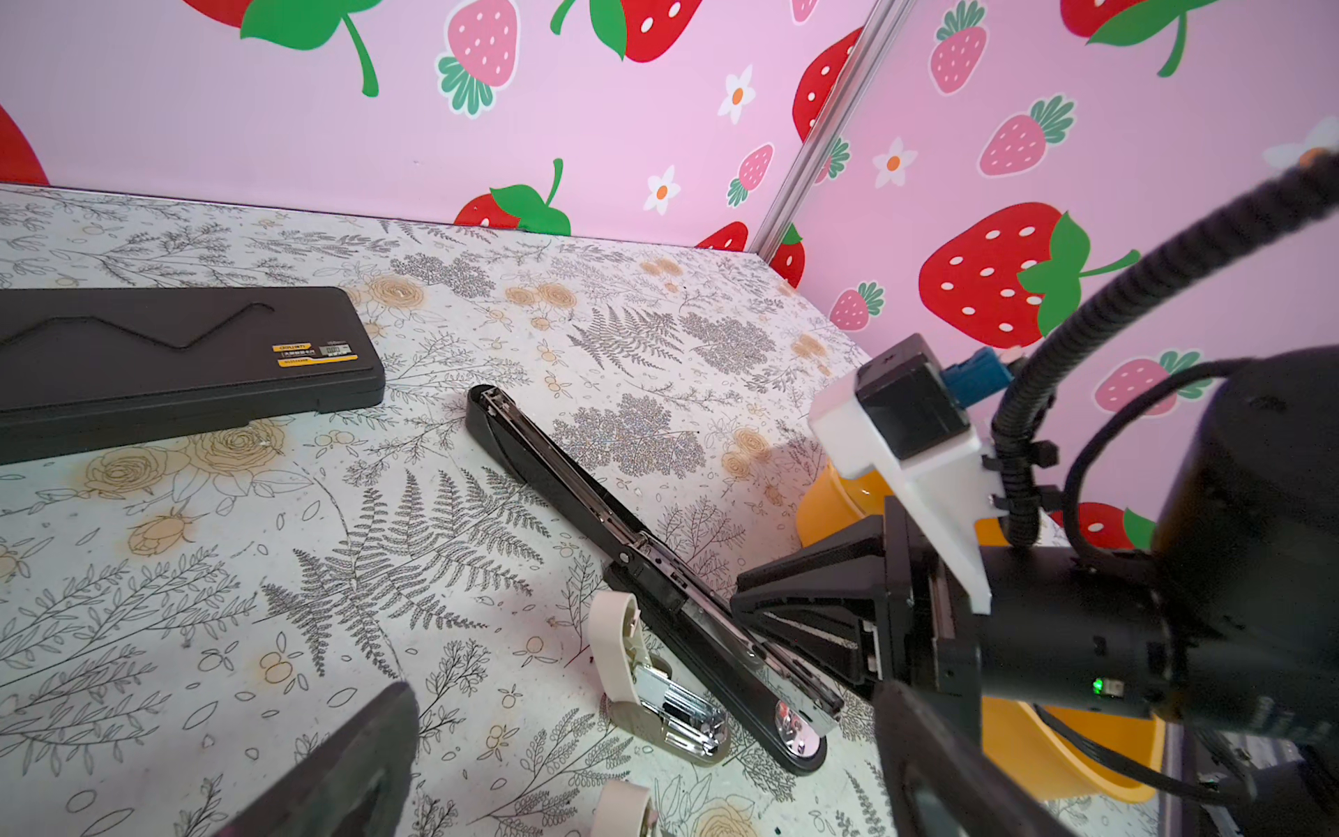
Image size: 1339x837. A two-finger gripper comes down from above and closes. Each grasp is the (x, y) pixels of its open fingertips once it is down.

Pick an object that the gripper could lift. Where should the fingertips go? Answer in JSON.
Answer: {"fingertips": [[623, 779], [680, 649]]}

